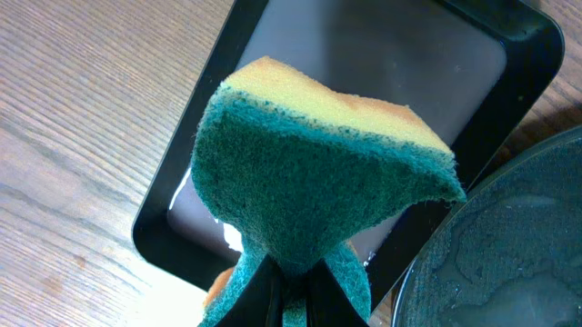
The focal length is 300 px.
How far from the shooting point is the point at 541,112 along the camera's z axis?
0.714 ft

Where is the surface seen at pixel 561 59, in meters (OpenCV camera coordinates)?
(0.156, -0.061, 0.170)

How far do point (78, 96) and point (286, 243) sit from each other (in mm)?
242

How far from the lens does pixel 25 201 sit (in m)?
0.26

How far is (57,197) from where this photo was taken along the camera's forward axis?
0.26 meters

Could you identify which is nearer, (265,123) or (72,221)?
(265,123)

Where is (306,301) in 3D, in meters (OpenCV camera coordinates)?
(0.004, 0.039, 0.084)

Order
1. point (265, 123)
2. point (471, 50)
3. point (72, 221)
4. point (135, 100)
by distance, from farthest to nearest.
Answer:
point (72, 221)
point (135, 100)
point (471, 50)
point (265, 123)

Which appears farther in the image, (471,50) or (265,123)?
(471,50)

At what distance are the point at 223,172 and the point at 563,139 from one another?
9.96 inches

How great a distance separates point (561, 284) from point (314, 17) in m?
0.30

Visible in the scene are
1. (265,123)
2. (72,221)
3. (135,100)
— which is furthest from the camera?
(72,221)

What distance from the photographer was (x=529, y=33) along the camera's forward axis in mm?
181

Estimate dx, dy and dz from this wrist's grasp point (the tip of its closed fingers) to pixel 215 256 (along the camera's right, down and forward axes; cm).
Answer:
(-6.7, 4.7, 16.3)

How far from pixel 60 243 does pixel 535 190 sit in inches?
16.09

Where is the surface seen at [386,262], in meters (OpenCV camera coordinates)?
(0.074, 0.077, 0.232)

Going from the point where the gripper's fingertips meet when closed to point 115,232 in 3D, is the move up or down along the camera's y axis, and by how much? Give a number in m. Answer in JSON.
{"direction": "down", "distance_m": 0.027}

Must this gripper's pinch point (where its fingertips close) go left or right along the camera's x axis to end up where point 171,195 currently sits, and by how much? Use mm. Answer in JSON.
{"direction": "left", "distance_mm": 100}

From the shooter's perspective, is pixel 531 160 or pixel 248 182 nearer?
pixel 248 182

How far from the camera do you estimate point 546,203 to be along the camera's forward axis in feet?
0.76

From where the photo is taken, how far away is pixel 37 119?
0.24m

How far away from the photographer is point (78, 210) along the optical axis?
259 mm

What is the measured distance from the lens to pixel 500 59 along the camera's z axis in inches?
8.17

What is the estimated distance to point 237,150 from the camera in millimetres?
70

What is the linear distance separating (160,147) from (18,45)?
0.431 feet

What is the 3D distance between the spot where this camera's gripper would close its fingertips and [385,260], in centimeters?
16.5

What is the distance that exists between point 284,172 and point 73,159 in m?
0.26
